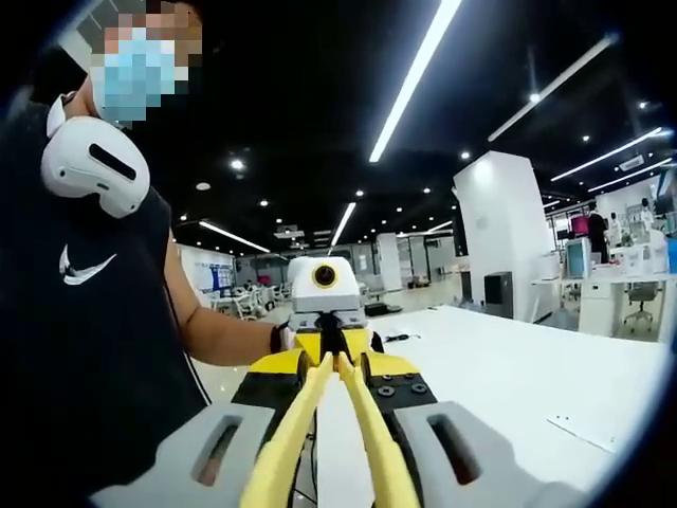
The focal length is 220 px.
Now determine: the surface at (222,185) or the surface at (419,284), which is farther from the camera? I'd go with the surface at (419,284).
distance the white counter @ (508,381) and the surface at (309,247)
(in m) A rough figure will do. I get 5.1 metres.
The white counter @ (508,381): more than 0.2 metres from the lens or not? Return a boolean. true
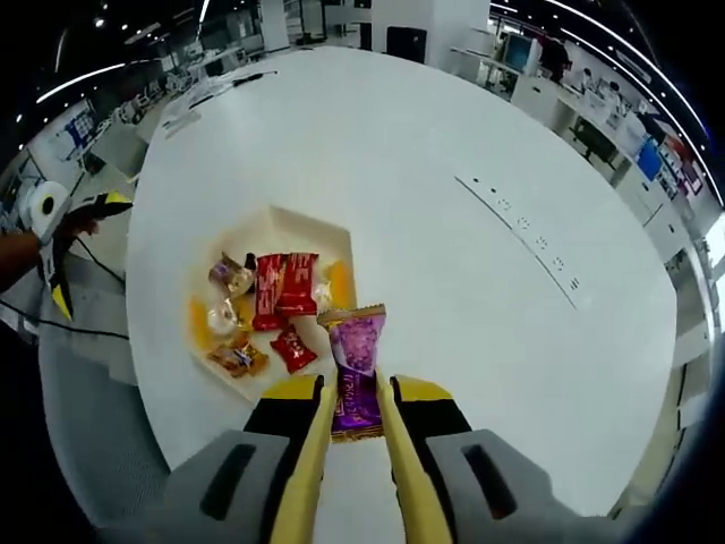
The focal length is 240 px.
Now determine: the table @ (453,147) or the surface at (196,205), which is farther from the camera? I'd go with the table @ (453,147).
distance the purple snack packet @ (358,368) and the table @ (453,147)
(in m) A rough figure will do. I get 0.4 metres.
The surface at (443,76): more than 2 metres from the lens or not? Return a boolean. false
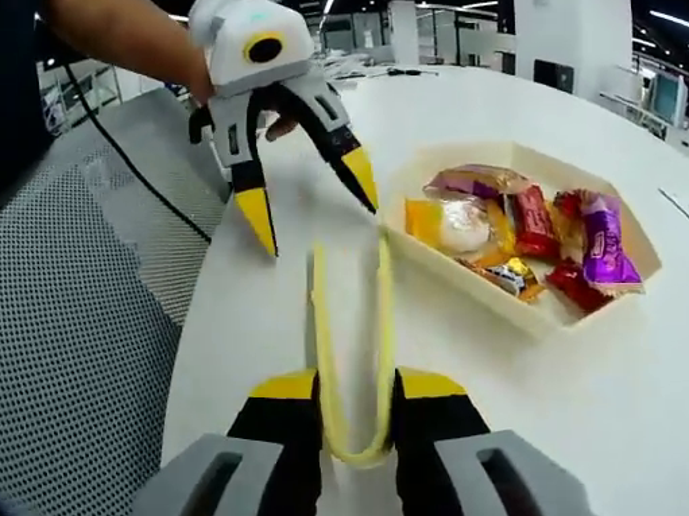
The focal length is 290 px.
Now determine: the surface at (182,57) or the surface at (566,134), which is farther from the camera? I'd go with the surface at (566,134).
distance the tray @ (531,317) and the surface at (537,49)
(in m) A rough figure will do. I get 3.3 metres.
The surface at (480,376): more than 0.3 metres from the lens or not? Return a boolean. false
